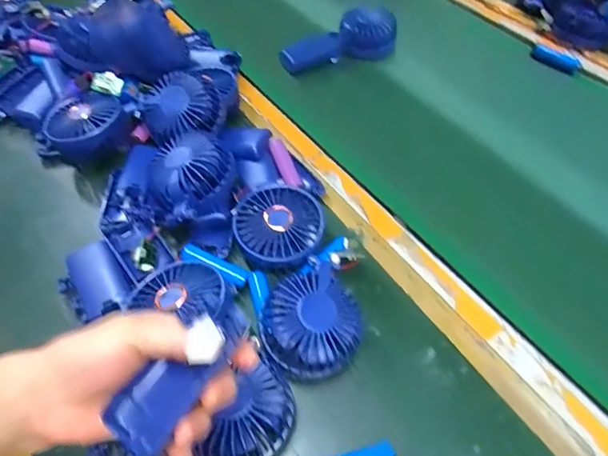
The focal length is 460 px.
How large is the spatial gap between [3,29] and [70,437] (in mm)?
636

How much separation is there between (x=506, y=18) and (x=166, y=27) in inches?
21.21

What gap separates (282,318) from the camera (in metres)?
0.371

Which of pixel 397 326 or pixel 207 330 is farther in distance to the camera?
pixel 397 326

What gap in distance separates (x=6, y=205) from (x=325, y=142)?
2.203 feet

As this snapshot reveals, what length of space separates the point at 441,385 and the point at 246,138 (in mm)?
334

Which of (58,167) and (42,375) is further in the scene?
(58,167)

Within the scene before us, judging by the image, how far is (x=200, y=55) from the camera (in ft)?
2.098

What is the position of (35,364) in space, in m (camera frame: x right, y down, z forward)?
(-0.151, 0.077, 0.260)

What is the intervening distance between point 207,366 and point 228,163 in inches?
9.77

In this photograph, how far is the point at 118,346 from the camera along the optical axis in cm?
25.9

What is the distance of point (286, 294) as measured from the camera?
0.382 m

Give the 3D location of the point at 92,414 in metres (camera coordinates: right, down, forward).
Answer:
(-0.119, 0.105, 0.260)

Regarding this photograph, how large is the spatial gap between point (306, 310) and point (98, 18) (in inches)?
21.93

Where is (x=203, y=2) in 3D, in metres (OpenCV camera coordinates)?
(-0.199, -0.447, 0.916)

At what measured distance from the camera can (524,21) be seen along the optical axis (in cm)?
75.4

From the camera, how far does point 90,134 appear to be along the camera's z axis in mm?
513

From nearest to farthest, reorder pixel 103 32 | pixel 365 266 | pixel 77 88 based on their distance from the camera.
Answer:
pixel 365 266 < pixel 77 88 < pixel 103 32

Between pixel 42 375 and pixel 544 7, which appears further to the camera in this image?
pixel 544 7

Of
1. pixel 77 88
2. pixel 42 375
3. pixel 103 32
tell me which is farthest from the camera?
pixel 103 32

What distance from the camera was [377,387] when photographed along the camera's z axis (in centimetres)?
39.4

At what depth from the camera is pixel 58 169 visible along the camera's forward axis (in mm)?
580

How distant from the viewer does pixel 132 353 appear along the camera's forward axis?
26.3 cm
